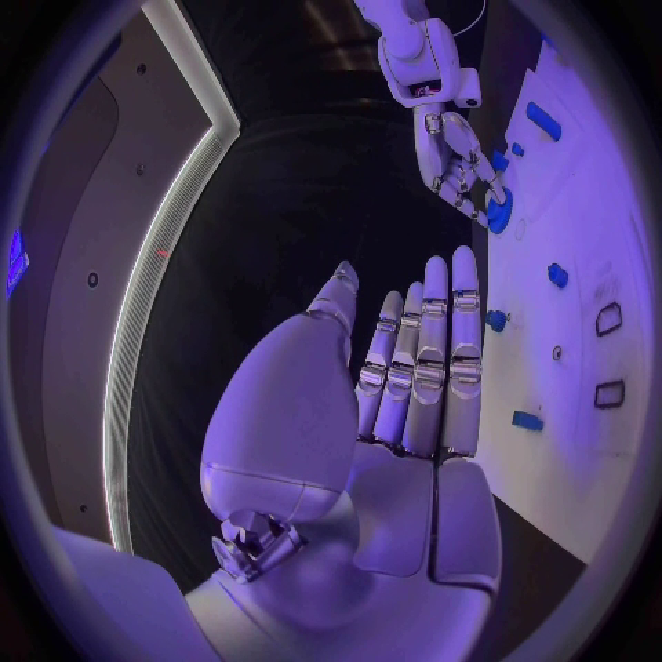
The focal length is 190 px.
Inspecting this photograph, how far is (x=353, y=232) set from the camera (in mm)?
663

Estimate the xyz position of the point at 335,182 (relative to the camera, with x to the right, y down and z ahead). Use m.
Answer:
(0.008, -0.520, 0.713)

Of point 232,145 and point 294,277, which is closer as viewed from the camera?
point 294,277

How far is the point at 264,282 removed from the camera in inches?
27.86

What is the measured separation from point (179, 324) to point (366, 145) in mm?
1169

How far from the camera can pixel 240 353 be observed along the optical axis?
68.2 centimetres

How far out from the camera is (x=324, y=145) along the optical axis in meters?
0.760

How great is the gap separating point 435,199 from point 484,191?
0.446m

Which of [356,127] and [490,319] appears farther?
[356,127]

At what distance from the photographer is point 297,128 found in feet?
2.699

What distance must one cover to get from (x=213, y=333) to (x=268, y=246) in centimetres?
38.7

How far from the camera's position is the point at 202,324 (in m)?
0.746

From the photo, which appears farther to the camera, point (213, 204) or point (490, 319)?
point (213, 204)

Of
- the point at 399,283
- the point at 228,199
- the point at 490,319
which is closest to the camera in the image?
the point at 490,319

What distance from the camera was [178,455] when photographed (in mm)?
668

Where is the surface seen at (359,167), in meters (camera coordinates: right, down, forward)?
(0.111, -0.586, 0.703)

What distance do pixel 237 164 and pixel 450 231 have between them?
118.9cm

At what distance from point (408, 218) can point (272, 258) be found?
0.550m

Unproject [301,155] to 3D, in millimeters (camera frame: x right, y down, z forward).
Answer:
(-165, -720, 779)

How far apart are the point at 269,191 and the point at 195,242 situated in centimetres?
50.8

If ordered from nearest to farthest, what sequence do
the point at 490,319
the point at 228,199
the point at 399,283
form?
1. the point at 490,319
2. the point at 399,283
3. the point at 228,199

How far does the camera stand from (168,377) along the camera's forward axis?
750 millimetres

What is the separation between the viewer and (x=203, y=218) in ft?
2.871
